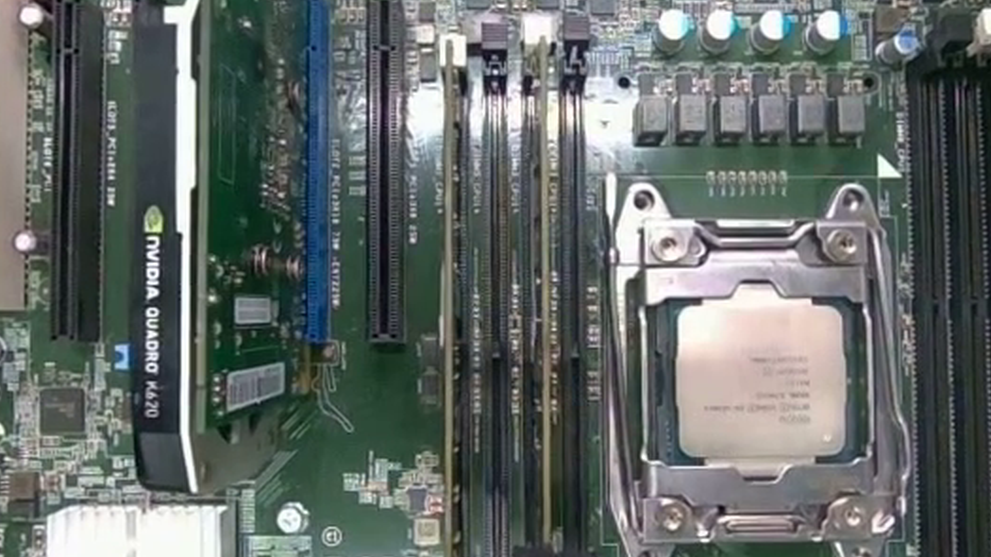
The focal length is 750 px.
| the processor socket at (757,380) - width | 0.043 m |
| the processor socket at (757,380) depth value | 0.190 m |
